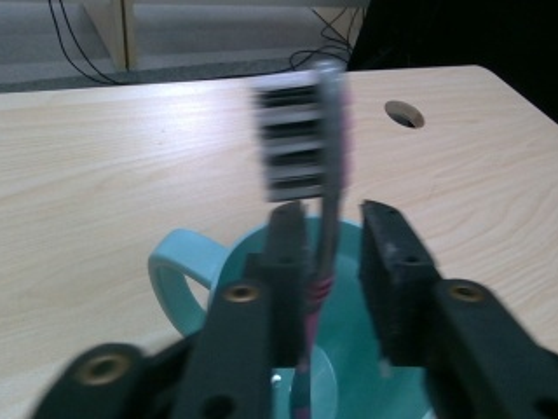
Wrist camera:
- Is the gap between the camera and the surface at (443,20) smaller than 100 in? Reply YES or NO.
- YES
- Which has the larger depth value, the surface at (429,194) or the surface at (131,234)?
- The surface at (429,194)
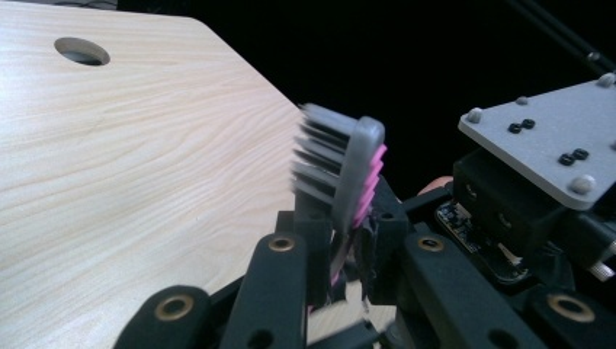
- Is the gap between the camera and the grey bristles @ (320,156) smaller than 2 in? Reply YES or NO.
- NO
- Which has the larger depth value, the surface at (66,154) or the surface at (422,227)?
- The surface at (66,154)
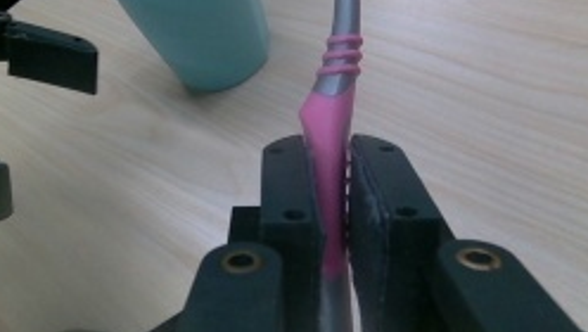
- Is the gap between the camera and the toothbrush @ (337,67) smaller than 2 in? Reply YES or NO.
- NO
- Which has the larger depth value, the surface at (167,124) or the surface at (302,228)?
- The surface at (167,124)
